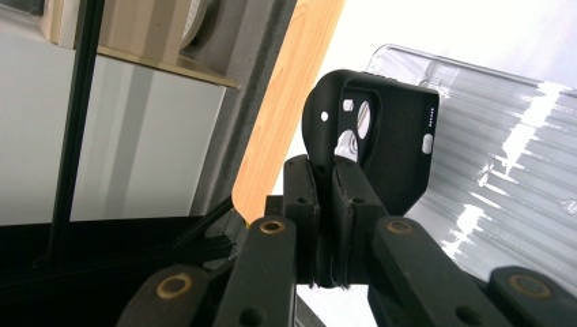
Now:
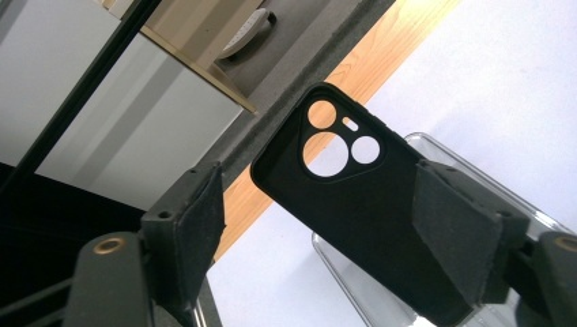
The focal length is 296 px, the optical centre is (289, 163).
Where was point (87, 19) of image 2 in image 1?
[44, 62]
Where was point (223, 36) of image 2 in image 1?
[177, 23]
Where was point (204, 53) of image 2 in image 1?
[167, 49]
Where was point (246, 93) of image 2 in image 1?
[222, 70]
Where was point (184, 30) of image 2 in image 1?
[137, 34]
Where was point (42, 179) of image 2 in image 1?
[78, 224]
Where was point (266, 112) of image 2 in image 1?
[248, 82]
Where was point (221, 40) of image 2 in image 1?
[176, 29]
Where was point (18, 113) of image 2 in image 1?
[29, 175]
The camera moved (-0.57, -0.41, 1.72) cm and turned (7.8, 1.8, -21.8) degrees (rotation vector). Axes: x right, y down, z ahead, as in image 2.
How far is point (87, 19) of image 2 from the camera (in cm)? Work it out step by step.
Same point in image 1: (44, 62)
Lens distortion: small
With the camera's turn undone = (44, 62) rotated by (-7.8, -1.8, 21.8) degrees = (89, 21)
Shift in x = 89 - 87 = 2 px, too small to triangulate
Estimated depth ~ 95.8 cm
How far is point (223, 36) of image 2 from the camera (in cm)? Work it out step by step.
Same point in image 1: (177, 23)
Lens distortion: small
With the camera's turn undone = (177, 23) rotated by (-7.8, -1.8, 21.8) degrees = (223, 37)
Shift in y = 37 - 36 = 1 px, too small to triangulate
Estimated depth ~ 121.7 cm
